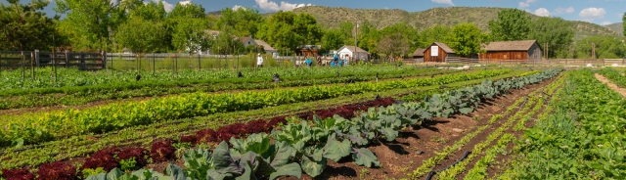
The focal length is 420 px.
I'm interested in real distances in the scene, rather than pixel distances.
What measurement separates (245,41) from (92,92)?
59929mm

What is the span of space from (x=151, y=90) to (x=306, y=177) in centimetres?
1266

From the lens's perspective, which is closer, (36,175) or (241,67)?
(36,175)

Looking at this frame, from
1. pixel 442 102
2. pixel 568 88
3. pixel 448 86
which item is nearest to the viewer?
pixel 442 102

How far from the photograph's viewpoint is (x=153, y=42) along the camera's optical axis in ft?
164

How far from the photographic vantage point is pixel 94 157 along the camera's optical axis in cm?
587

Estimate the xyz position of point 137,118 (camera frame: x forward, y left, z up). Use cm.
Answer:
(951, 396, -65)

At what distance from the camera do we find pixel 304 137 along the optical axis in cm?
590

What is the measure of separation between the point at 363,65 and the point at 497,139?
38276 mm

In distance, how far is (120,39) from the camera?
156 ft

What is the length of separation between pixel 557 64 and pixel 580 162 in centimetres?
6319

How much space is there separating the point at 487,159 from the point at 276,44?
71275mm

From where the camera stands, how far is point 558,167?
215 inches

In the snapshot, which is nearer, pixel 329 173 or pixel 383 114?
pixel 329 173

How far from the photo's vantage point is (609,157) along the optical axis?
5.14 m

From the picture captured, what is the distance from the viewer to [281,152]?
16.0 feet

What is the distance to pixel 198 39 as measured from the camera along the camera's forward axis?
54.3 metres

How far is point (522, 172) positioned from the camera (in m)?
5.08

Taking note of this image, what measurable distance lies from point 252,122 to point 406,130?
3202 mm

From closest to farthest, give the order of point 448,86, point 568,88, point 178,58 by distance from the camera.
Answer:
1. point 568,88
2. point 448,86
3. point 178,58

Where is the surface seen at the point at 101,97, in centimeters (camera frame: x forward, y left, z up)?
(1451, 728, -25)

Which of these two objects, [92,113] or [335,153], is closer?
[335,153]

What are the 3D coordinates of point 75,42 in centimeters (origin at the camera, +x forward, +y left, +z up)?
(5391, 3031, 606)
